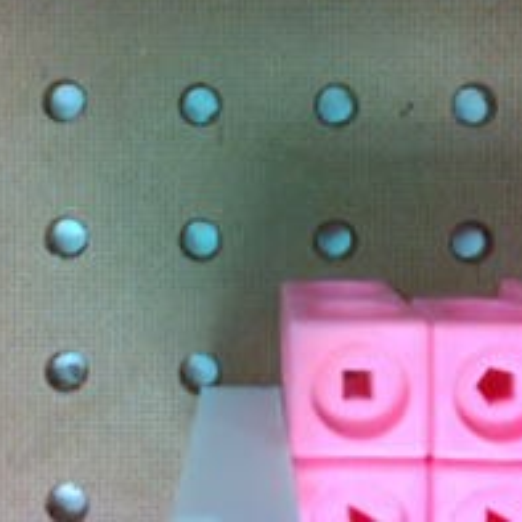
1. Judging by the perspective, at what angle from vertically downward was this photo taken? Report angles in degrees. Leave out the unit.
7
